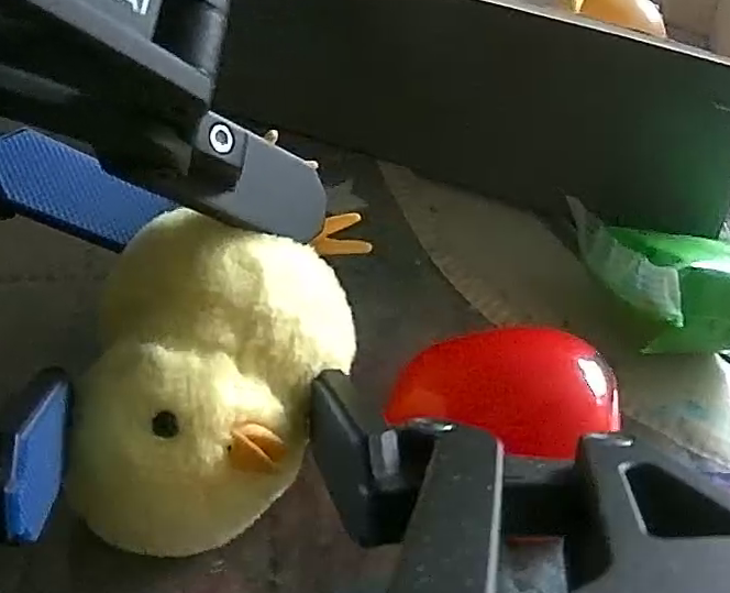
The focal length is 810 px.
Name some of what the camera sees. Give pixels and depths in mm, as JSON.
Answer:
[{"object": "red rounded toy", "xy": [506, 391], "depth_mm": 179}, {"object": "box", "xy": [467, 66], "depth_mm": 244}, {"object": "green packet", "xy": [698, 297], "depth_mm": 207}, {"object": "yellow plush chick", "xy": [225, 308], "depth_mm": 138}]

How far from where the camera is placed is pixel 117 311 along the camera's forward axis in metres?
0.141

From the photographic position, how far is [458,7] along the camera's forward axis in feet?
0.759

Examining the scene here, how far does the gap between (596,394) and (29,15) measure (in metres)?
0.142

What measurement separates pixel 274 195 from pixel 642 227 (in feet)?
0.504

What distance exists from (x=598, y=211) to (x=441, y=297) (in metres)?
0.065

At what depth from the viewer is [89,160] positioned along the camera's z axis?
0.577ft

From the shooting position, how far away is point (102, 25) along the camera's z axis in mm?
95

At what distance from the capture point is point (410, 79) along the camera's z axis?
0.256m

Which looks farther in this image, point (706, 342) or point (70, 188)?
point (706, 342)

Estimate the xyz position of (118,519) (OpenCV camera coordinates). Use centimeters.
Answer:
(-4.0, 3.9, 13.2)

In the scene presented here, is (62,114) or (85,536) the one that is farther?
(85,536)

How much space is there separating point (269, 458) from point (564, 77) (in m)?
0.155

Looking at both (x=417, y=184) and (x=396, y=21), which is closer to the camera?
(x=396, y=21)

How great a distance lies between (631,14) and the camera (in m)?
0.274

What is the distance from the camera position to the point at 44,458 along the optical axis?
0.104m

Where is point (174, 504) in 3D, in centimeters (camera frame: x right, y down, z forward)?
(-3.0, 3.5, 13.0)

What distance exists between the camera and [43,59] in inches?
3.90
